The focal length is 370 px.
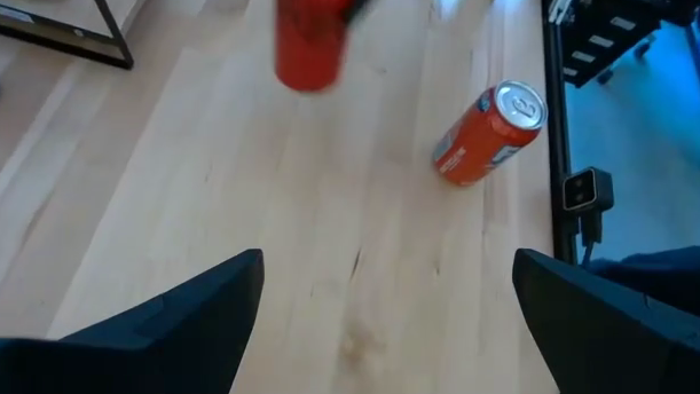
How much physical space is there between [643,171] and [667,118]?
442 millimetres

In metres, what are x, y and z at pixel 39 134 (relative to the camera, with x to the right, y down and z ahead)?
(-0.292, -0.059, 0.346)

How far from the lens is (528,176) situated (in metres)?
0.469

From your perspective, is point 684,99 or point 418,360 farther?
point 684,99

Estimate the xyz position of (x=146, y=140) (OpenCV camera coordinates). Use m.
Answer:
(-0.203, -0.057, 0.369)

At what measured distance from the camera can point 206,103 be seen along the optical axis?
0.398 m

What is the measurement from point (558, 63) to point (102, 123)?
606 millimetres

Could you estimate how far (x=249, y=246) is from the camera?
13.96 inches

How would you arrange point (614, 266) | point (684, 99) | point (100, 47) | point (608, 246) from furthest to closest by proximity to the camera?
1. point (684, 99)
2. point (608, 246)
3. point (614, 266)
4. point (100, 47)

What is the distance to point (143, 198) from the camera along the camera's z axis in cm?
34.7

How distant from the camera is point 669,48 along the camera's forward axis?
217.9 centimetres

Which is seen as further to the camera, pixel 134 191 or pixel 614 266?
pixel 614 266

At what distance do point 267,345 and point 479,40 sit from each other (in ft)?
1.611

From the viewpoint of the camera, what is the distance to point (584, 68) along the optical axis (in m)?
0.780

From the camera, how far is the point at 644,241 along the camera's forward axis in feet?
5.230

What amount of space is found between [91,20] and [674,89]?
8.824ft

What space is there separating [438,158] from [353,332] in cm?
21.2

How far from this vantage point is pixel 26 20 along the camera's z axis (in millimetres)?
349

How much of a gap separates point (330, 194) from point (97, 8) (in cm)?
26.7

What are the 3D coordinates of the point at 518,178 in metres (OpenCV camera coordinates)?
(0.211, -0.024, 0.463)

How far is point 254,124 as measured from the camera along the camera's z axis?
40.3 centimetres

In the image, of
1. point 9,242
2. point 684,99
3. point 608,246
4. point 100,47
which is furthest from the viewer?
point 684,99

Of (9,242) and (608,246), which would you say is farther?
(608,246)
